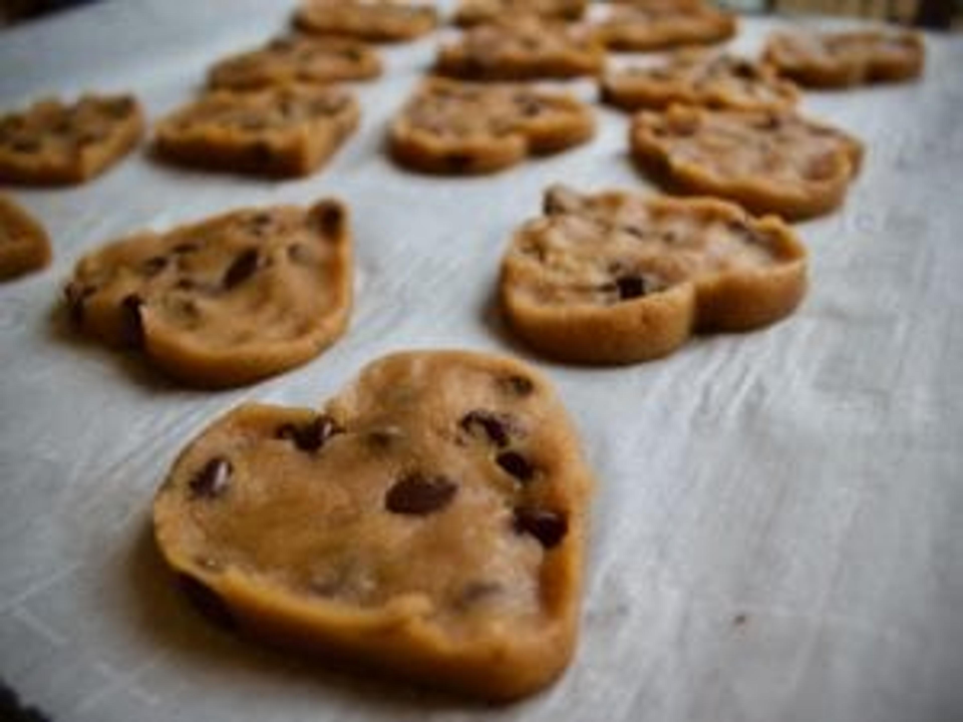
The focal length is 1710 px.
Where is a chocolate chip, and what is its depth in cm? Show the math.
Position in the image: (420, 495)
Edge pixels: (384, 501), (457, 488)
Apparent size = sqrt((457 - 384)**2 + (501 - 488)**2) = 74 px
Real size ~ 1.0 cm
Distance from the camera = focal length * real size / apparent size = 1710 * 1.0 / 74 = 23.1 cm
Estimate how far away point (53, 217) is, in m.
0.34
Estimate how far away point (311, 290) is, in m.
0.29
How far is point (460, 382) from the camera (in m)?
0.26
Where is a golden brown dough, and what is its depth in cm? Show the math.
Position in the image: (397, 525)
Edge pixels: (154, 505), (582, 536)
Apparent size = sqrt((582 - 154)**2 + (536 - 505)**2) = 429 px
Real size ~ 5.8 cm
Distance from the camera = focal length * real size / apparent size = 1710 * 5.8 / 429 = 23.1 cm
